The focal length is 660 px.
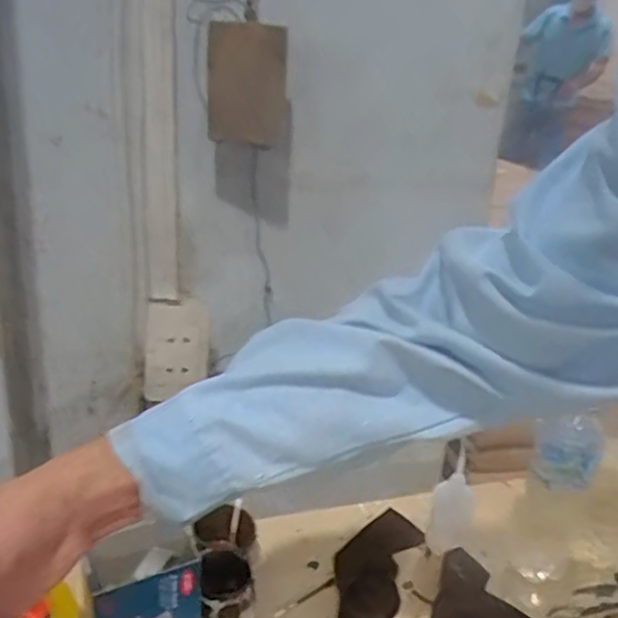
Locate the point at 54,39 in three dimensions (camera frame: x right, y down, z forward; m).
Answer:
(-0.276, -0.291, 0.709)

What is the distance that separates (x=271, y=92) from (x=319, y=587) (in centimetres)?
51.0

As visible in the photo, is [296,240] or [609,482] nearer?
[609,482]

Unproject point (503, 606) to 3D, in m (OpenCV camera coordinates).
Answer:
(0.193, 0.295, 0.650)

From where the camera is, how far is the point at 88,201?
29.80 inches

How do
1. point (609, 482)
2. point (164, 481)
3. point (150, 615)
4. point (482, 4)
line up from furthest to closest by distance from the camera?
1. point (482, 4)
2. point (609, 482)
3. point (150, 615)
4. point (164, 481)

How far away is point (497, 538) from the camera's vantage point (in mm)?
731

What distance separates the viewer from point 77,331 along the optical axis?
79.2cm

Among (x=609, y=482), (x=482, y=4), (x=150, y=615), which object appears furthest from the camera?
(x=482, y=4)

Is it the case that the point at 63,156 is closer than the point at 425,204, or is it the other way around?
the point at 63,156

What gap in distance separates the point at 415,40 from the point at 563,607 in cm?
62.1

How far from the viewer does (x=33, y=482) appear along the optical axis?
0.368m

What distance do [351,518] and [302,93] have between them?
1.571 feet

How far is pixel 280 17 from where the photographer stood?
0.645m

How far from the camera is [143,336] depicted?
76.2cm

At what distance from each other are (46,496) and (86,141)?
1.550 ft

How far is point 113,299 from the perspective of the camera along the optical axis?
836 millimetres

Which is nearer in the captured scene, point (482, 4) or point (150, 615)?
point (150, 615)

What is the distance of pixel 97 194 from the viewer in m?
0.767

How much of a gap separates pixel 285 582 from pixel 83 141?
52.0cm

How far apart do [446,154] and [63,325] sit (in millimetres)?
500

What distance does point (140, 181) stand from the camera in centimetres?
71.3

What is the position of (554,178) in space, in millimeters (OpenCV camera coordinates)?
(128, -68, 342)
